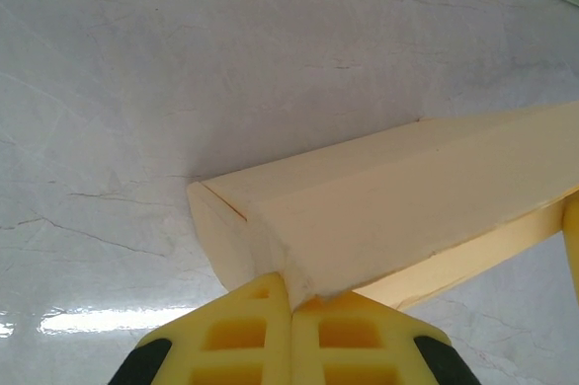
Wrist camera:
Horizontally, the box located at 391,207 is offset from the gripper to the right.
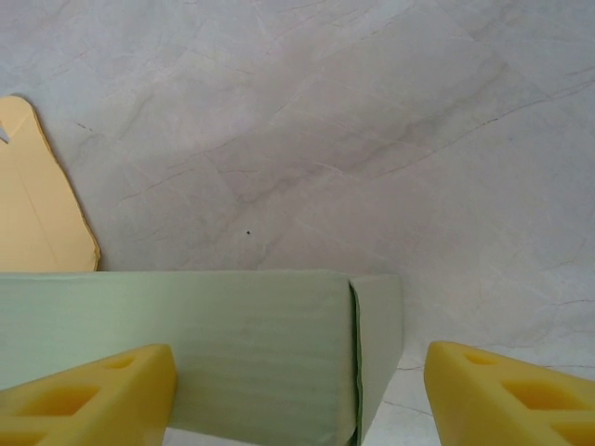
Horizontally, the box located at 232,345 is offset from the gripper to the left.
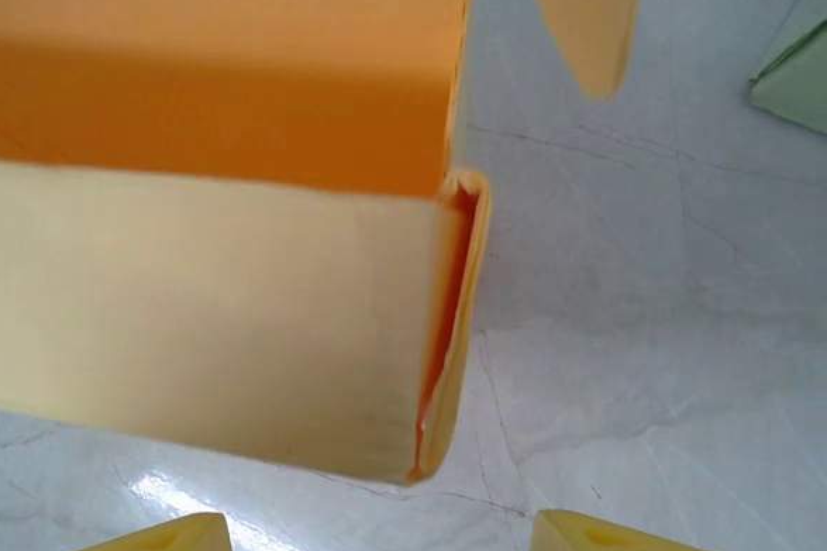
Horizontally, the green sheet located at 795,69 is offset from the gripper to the right.
